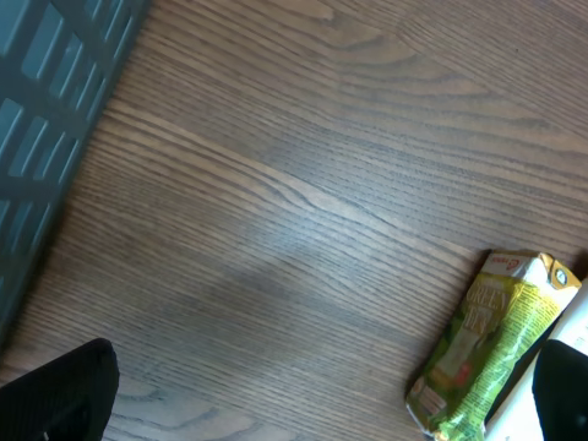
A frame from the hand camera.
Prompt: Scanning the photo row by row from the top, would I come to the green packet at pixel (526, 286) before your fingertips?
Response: yes

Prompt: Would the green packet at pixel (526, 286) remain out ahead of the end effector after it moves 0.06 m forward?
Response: yes

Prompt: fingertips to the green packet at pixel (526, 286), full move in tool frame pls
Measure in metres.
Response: right by 0.128 m, down by 0.071 m, forward by 0.131 m

